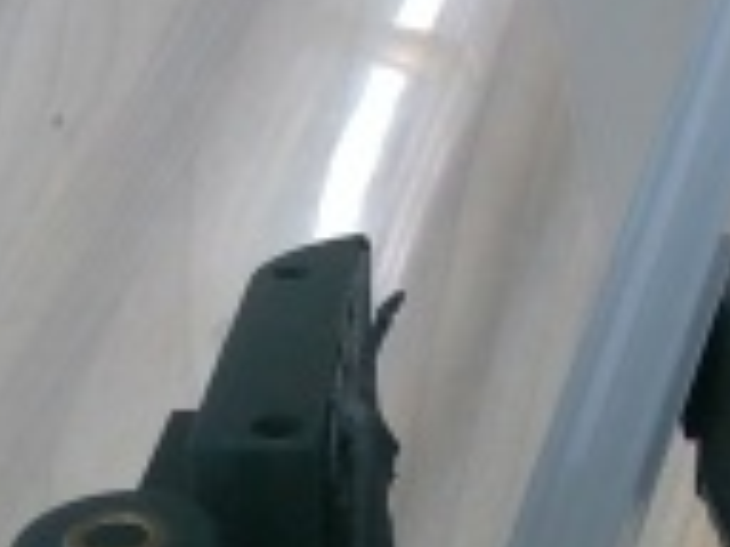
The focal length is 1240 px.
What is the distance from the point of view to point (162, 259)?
0.637ft

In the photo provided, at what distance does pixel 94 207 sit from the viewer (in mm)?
201

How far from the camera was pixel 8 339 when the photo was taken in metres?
0.196

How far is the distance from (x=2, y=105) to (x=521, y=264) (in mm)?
94

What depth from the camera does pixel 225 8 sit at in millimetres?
210

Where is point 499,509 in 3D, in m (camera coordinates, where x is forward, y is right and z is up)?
(0.164, 0.018, -0.032)

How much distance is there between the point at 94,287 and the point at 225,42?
0.150 feet

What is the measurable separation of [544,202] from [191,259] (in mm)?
55

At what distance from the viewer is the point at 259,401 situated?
84 millimetres

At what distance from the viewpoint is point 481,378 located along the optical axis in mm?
173

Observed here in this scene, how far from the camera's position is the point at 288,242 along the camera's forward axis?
189mm

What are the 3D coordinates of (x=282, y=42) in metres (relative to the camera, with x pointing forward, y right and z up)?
(0.204, -0.013, 0.037)

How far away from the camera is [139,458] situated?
7.15 inches

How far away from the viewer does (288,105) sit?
19.9 centimetres

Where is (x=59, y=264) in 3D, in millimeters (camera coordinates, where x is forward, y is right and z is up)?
(199, -47, 1)
